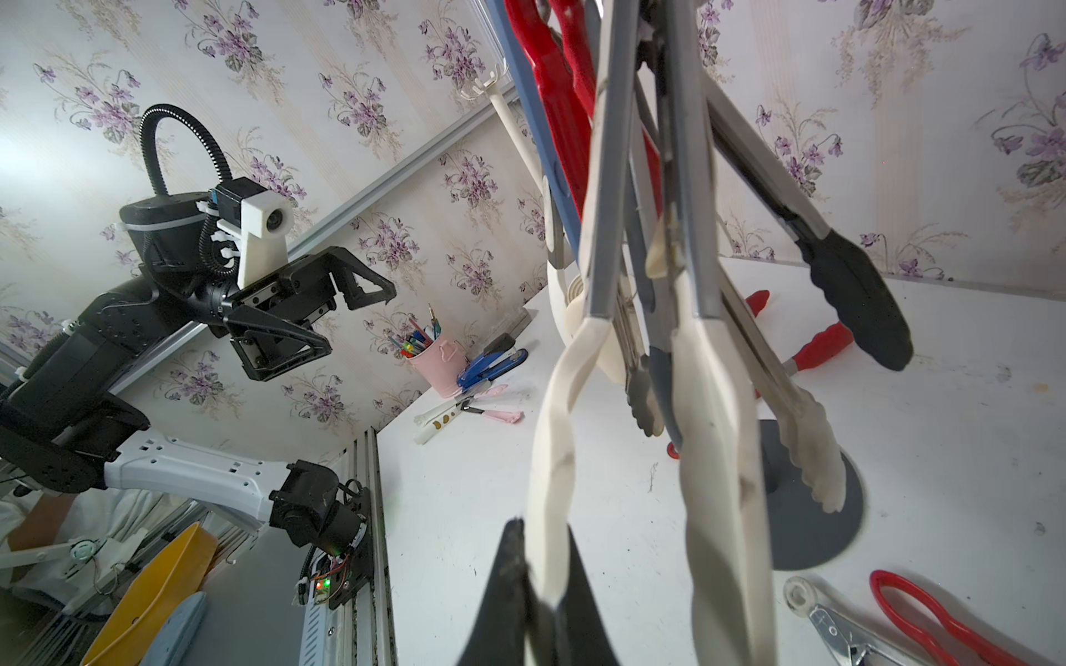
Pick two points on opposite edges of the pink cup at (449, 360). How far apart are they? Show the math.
Real size: about 9.2 cm
Endpoints: (428, 381), (462, 349)
Apparent size = sqrt((462 - 428)^2 + (381 - 349)^2) = 47 px
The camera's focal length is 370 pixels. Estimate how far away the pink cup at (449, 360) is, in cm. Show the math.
Distance from the camera = focal length * real size / apparent size = 370 * 9.2 / 47 = 72.4 cm
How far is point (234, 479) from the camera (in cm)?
49.4
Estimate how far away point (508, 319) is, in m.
0.847
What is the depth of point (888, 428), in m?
0.338
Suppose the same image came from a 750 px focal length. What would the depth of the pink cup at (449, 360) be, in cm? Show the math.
Distance from the camera = focal length * real size / apparent size = 750 * 9.2 / 47 = 146.8 cm
